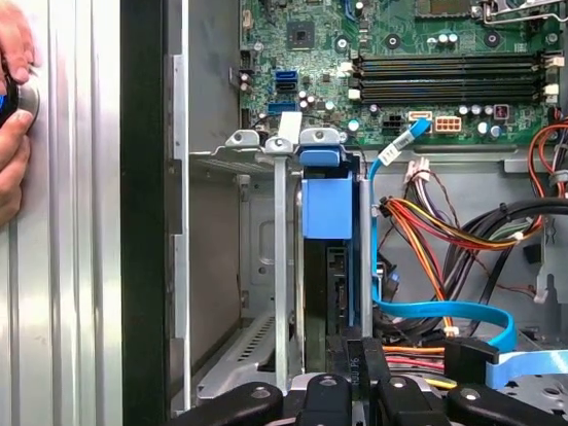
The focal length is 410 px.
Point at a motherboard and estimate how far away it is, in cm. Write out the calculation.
Pixel: (369, 39)
Opposite edges: (242, 47), (560, 47)
Size in pixels = 560 − 242 = 318 px
Physical size ≈ 24.7 cm
Distance from the camera = focal length × physical size / size in pixels = 410 × 24.7 / 318 = 31.8 cm
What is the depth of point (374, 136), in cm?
31.9
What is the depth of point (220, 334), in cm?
27.3
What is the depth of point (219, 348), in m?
0.258
